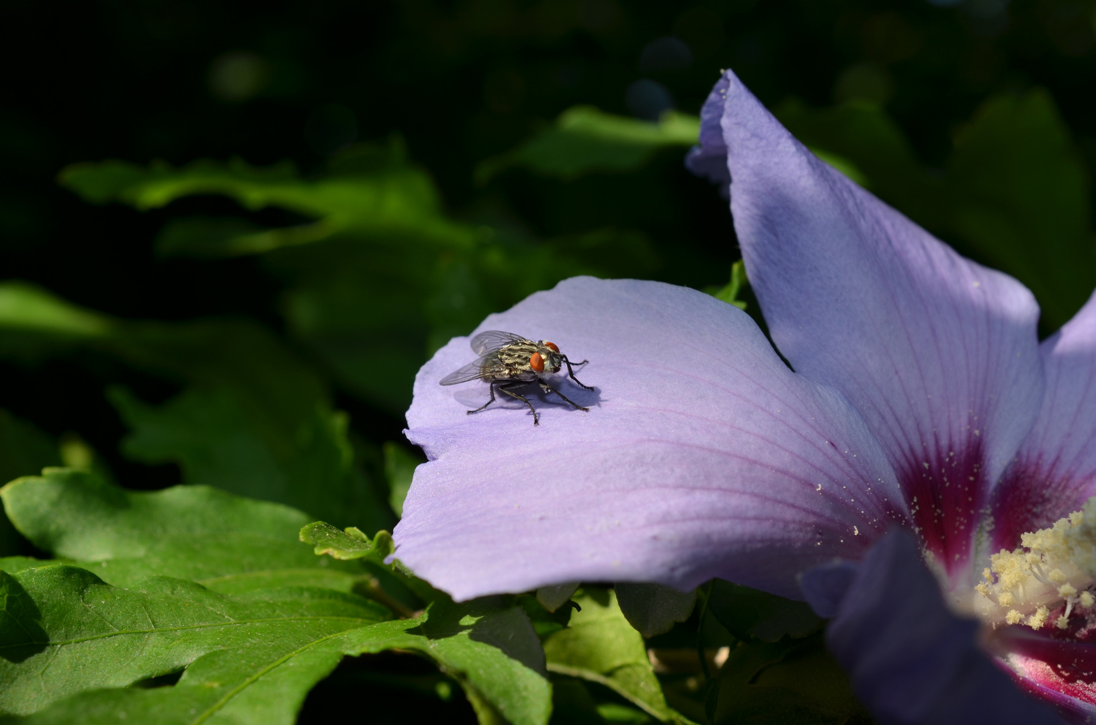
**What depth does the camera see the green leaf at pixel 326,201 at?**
around 158 millimetres

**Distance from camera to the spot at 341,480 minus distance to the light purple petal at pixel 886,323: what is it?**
around 24 millimetres

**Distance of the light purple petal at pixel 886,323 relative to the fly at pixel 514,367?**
around 31 millimetres

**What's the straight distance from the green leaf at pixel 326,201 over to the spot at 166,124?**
around 68 millimetres

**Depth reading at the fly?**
around 102 millimetres

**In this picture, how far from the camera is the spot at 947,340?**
around 106 millimetres

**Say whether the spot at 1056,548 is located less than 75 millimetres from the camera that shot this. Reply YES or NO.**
NO

